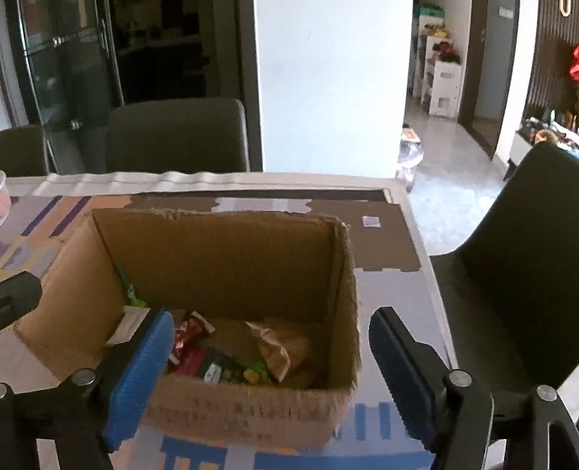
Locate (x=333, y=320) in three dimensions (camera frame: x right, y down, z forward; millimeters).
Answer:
(40, 77, 290)

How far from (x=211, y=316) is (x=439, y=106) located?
135.10 inches

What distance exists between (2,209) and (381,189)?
0.776 m

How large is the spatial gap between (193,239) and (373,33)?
3.762 ft

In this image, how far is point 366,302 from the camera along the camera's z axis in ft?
1.247

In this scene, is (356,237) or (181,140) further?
(181,140)

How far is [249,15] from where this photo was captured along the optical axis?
103.1 cm

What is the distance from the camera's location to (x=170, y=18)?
9.010 ft

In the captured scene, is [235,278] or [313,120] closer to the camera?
[235,278]

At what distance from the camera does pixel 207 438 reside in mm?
246

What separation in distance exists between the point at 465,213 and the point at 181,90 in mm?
2775

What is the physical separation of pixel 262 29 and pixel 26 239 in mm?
1061

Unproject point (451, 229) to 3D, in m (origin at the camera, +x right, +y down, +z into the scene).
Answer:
(0.880, -0.022, 1.647)

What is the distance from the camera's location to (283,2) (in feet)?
3.264

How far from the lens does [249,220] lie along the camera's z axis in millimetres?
263

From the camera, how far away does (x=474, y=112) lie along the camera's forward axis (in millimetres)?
2912

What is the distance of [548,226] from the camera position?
1.573ft

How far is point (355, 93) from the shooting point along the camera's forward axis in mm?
1207

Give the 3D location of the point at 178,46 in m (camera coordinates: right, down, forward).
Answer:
(-1.066, -1.834, 2.699)

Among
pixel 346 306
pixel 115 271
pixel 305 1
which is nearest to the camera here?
pixel 346 306

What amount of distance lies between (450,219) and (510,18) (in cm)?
220.0

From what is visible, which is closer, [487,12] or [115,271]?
[115,271]

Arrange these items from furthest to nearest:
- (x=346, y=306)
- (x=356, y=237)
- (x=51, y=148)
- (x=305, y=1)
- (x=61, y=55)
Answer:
(x=51, y=148), (x=61, y=55), (x=305, y=1), (x=356, y=237), (x=346, y=306)
